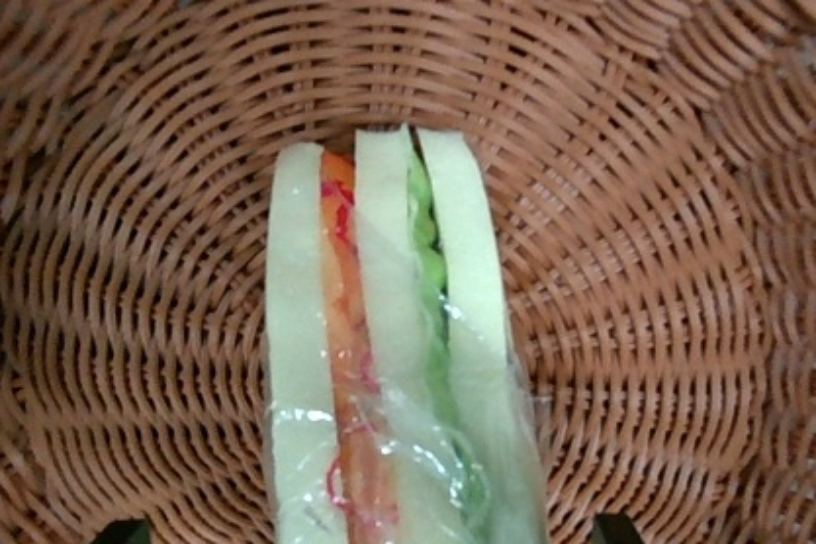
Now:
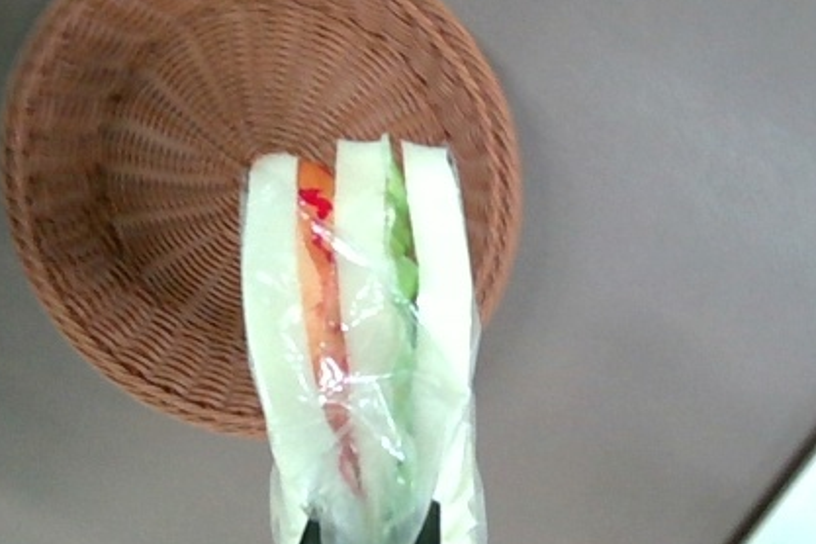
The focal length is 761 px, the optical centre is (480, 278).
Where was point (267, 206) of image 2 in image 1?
moved
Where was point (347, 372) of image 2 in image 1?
moved
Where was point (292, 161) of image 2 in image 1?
moved
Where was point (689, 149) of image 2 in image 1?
out of view
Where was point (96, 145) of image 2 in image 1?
out of view
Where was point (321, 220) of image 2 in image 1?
moved
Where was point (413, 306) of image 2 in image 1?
moved
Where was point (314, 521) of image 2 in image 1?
on the gripper
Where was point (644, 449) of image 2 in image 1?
out of view
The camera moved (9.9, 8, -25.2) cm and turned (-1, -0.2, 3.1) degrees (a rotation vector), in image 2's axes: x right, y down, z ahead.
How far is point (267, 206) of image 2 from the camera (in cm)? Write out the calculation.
In image 1: it moved, so can't triangulate
Estimated depth ~ 16.4 cm
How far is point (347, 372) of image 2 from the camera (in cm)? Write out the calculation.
In image 1: it moved, so can't triangulate
Estimated depth ~ 14.7 cm
